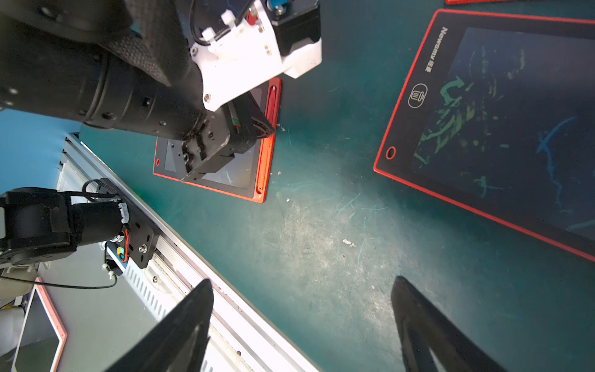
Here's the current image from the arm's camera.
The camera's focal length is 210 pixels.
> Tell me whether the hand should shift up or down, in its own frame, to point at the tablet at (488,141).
up
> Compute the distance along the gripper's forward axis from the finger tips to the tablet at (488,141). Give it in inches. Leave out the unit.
3.9
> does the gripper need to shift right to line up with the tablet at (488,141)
yes
